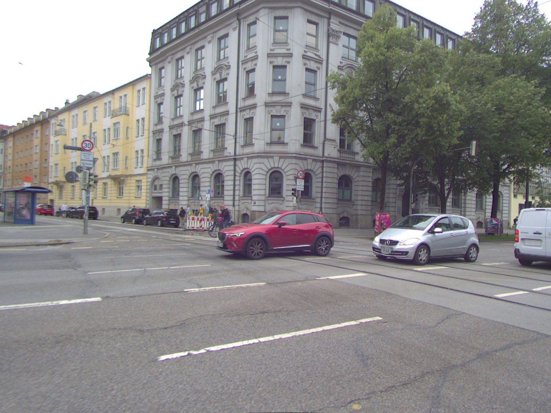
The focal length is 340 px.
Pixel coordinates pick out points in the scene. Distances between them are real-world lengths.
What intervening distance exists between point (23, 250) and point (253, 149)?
2046cm

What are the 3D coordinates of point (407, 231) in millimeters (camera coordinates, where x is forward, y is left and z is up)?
(10599, -4184, -753)

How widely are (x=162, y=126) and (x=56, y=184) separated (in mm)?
33414

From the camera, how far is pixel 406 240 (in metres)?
10.4

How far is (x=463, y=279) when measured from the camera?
7318 millimetres

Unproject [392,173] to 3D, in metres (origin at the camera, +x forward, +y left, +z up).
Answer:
(34.24, -11.93, 3.21)

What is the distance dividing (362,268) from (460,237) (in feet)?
15.1

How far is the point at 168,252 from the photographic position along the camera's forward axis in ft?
36.0

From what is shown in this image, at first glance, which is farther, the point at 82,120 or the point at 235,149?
the point at 82,120

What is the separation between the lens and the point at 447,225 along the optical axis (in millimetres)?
10539

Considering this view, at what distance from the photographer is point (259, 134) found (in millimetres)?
29361

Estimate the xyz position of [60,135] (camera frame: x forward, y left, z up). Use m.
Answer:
(59.31, 36.52, 11.69)

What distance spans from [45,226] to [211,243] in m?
11.9

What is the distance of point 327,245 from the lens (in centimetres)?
1193

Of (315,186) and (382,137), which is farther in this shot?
(315,186)

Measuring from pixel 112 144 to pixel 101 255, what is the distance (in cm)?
4169

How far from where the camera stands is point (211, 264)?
8615mm

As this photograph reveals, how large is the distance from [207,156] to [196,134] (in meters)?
3.73

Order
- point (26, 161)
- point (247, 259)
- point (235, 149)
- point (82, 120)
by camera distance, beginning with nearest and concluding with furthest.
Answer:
1. point (247, 259)
2. point (235, 149)
3. point (82, 120)
4. point (26, 161)

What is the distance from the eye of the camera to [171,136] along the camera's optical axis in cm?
3895

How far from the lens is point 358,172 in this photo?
32.2 m

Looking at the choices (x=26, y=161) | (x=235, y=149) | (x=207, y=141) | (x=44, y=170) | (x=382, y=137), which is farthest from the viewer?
(x=26, y=161)

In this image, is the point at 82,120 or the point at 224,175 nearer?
the point at 224,175
